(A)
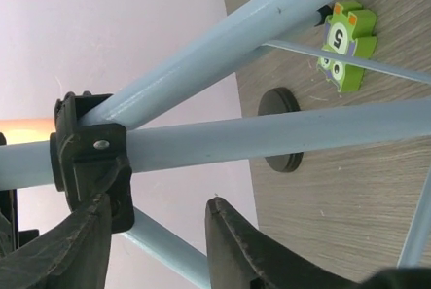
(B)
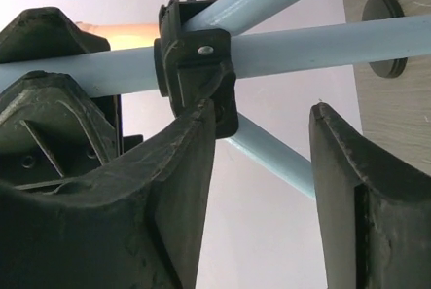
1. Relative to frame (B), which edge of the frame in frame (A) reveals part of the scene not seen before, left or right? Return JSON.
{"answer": "right"}
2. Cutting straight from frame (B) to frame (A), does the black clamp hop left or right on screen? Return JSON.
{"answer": "left"}
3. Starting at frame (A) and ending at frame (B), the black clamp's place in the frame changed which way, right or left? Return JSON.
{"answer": "right"}
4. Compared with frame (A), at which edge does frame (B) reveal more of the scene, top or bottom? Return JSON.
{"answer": "bottom"}
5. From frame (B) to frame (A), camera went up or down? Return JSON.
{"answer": "up"}
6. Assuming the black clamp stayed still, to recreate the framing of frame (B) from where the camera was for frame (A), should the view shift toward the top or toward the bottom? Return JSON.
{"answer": "toward the bottom"}
